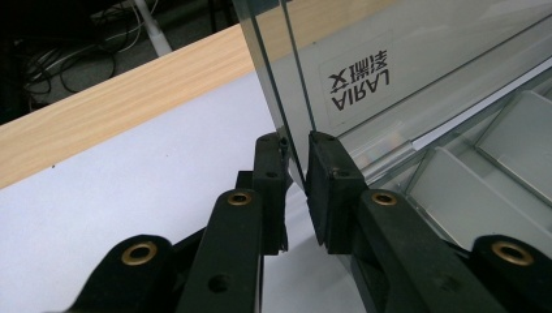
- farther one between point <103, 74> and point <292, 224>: Point <103, 74>.
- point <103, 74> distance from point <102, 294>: 150.7 cm.
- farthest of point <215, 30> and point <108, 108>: Point <215, 30>.
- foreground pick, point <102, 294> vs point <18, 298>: Point <102, 294>.
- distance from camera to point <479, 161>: 14.5 cm.
